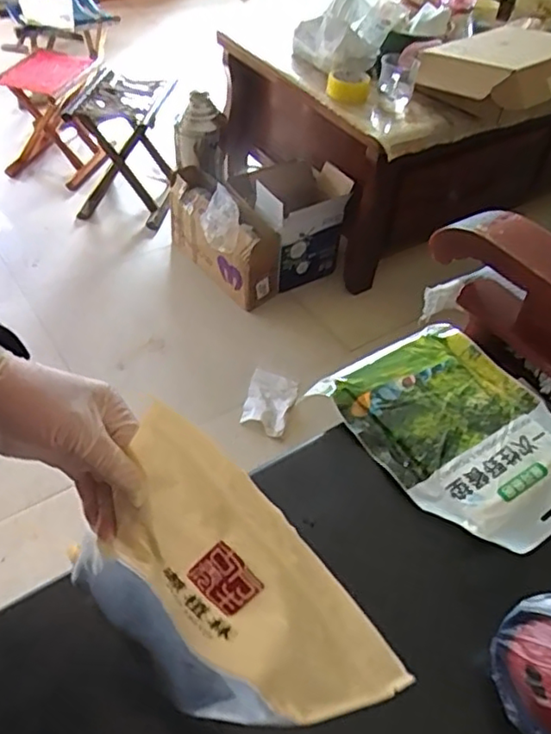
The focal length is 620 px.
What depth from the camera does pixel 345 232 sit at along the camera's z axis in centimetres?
169.4

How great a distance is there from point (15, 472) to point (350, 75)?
1170mm

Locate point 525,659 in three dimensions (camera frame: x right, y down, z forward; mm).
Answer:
(208, 243, 534)

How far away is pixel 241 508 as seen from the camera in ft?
1.154

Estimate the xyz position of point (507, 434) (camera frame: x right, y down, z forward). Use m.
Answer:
(0.276, 0.080, 0.749)

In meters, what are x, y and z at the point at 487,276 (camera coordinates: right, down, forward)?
(0.368, -0.159, 1.079)

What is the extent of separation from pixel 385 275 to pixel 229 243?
0.446m

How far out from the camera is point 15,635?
0.592m

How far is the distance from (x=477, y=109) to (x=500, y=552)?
3.698 ft

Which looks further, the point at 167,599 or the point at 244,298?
the point at 244,298

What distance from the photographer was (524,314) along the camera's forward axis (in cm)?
98.7

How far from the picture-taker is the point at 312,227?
5.220 ft

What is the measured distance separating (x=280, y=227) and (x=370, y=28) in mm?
624

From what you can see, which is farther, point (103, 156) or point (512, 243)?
point (103, 156)

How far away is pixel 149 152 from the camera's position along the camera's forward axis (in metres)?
2.040

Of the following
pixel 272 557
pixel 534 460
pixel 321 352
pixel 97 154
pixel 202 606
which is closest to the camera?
pixel 272 557

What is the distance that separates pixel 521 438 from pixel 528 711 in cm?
30.4

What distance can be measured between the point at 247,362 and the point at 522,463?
1.022 meters

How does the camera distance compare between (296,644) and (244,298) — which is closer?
(296,644)

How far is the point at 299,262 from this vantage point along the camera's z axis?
1.668 metres

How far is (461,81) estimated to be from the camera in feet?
4.575

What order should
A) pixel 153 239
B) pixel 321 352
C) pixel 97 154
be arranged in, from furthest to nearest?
pixel 97 154, pixel 153 239, pixel 321 352

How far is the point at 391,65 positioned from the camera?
1.440 metres
